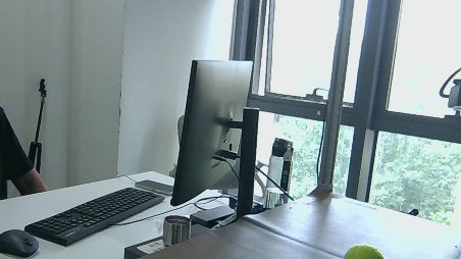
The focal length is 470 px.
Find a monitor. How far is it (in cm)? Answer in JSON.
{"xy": [218, 126], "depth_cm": 118.2}
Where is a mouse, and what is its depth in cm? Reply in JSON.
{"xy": [12, 242], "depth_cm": 104.9}
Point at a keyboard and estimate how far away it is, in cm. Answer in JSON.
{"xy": [71, 225], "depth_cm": 118.4}
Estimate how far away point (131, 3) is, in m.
2.327
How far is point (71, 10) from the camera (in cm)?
250.7
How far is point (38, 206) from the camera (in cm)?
134.6
